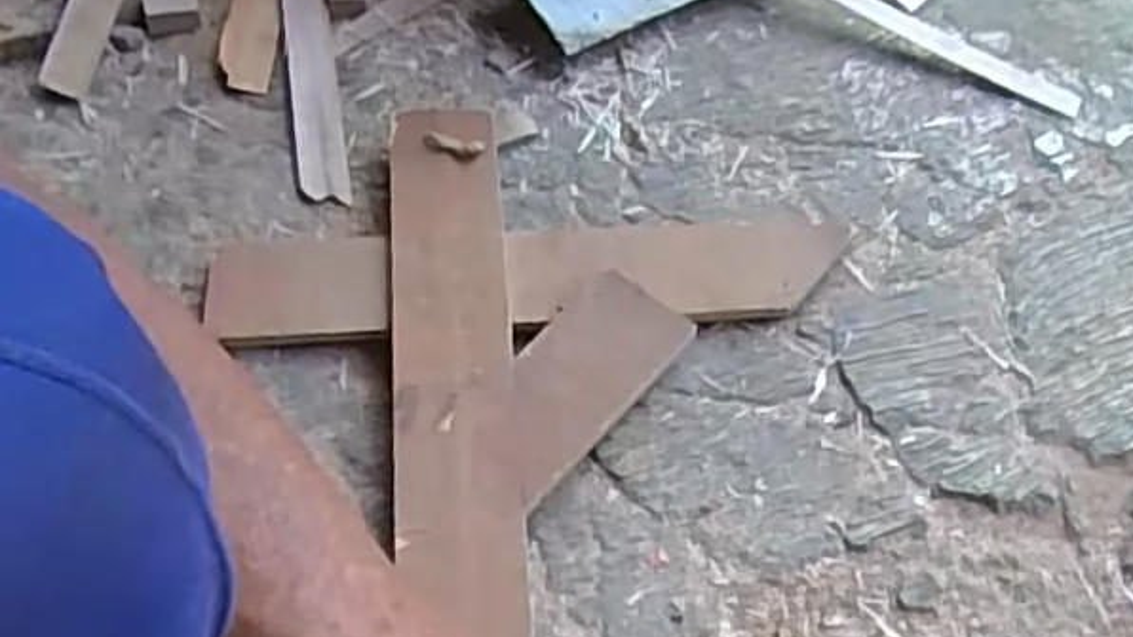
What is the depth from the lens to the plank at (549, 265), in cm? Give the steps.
Edge pixels: (206, 297), (837, 261)
True size parallel to the image plane ≈ 35.7 cm
Size in pixels = √((837 − 206)² + (297 − 261)²) = 632 px
Focal length ≈ 1160 px
Depth = focal length × true size ÷ size in pixels = 1160 × 35.7 ÷ 632 = 65.5 cm
